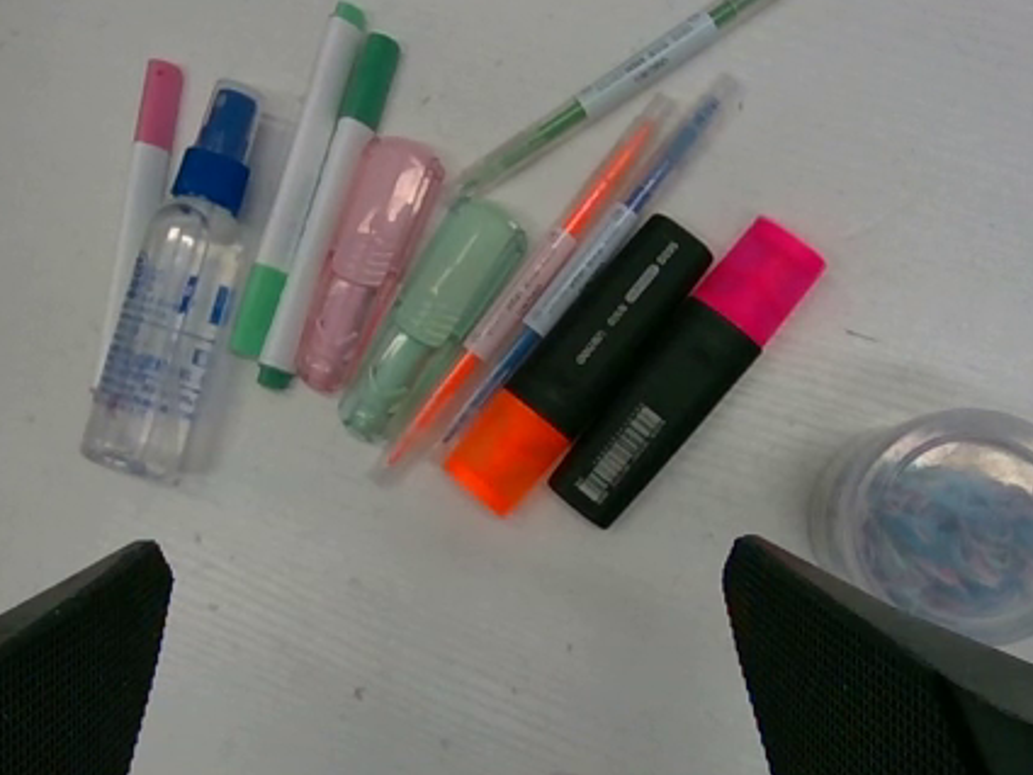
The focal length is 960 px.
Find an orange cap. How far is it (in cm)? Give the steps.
Location: (514, 448)
Edge pixels: (472, 495), (538, 413)
Span in the image = √((538 − 472)² + (495 − 413)²) = 105 px
Actual span ≈ 3.2 cm
Distance from the camera = focal length × actual span / span in the image = 960 × 3.2 / 105 = 29.3 cm
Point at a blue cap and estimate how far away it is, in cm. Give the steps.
Location: (217, 176)
Edge pixels: (206, 197), (240, 86)
Span in the image = √((240 − 206)² + (197 − 86)²) = 116 px
Actual span ≈ 3.9 cm
Distance from the camera = focal length × actual span / span in the image = 960 × 3.9 / 116 = 32.3 cm
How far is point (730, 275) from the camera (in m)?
0.287
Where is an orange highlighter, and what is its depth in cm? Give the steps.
Location: (611, 180)
Edge pixels: (393, 466), (669, 103)
Span in the image = √((669 − 393)² + (466 − 103)²) = 456 px
Actual span ≈ 14.6 cm
Distance from the camera = focal length × actual span / span in the image = 960 × 14.6 / 456 = 30.7 cm
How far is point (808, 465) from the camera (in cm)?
29.3
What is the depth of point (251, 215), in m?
0.326
